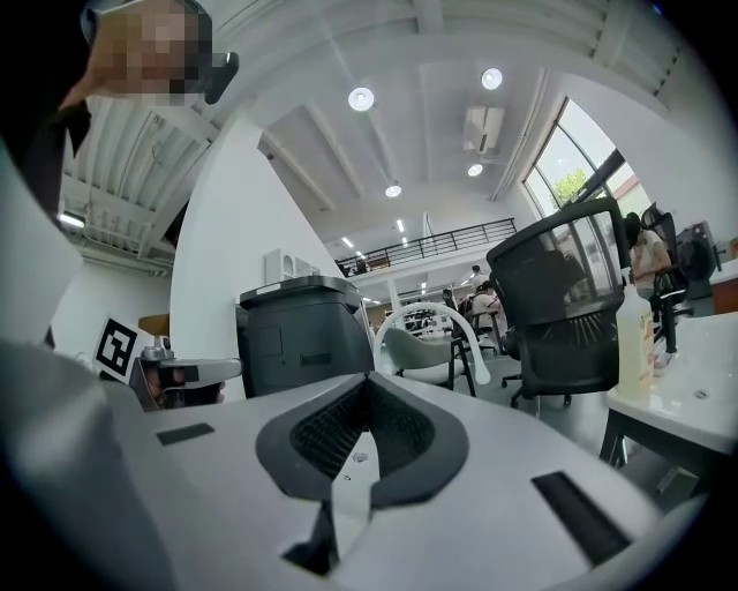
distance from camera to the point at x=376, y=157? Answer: 4.29 meters
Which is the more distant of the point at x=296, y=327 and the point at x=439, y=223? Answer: The point at x=439, y=223
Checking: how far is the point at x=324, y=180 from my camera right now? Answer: 4.98 meters
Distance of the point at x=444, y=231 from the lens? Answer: 5.58 meters
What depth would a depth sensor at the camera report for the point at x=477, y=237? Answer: 5.06 meters
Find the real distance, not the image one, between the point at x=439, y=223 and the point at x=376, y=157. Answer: 2.98 meters
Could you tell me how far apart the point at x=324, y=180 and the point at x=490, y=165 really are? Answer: 5.26 meters
